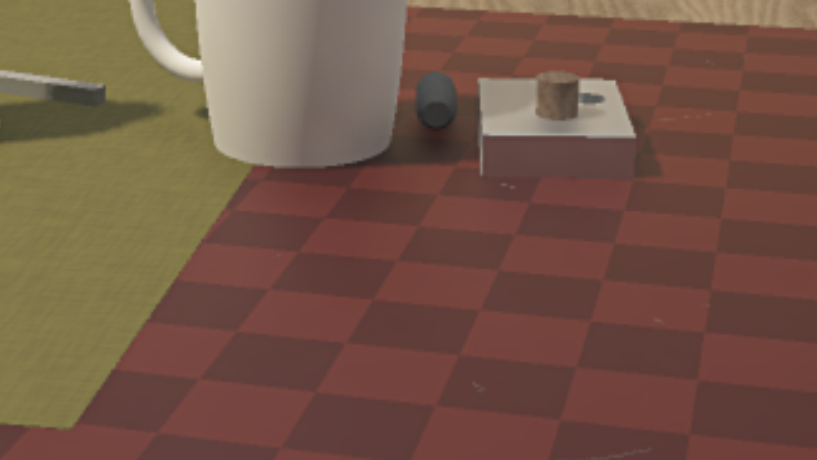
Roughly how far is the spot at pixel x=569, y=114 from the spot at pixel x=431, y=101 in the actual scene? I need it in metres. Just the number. 0.07
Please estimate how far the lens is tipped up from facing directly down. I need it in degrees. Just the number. 69
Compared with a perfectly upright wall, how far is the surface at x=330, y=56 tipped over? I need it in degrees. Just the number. 4
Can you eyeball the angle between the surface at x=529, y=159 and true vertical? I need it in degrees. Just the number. 0
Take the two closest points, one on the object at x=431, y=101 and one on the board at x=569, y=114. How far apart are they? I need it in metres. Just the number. 0.01
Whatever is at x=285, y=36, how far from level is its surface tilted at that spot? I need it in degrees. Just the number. 87
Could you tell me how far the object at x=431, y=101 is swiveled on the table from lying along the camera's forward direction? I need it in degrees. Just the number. 0
